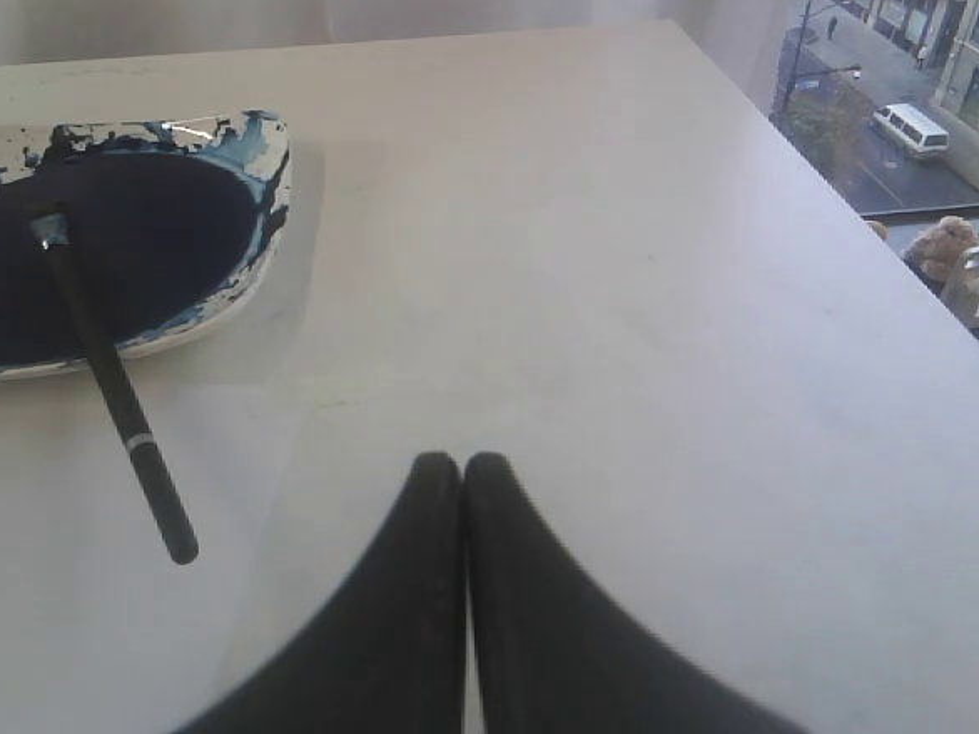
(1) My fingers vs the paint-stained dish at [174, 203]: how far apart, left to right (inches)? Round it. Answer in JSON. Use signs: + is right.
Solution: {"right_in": -6}
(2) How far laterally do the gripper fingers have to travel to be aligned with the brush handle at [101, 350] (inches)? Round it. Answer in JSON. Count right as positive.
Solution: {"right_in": -6}
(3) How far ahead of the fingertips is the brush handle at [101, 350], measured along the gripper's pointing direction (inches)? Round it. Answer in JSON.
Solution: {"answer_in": 9}
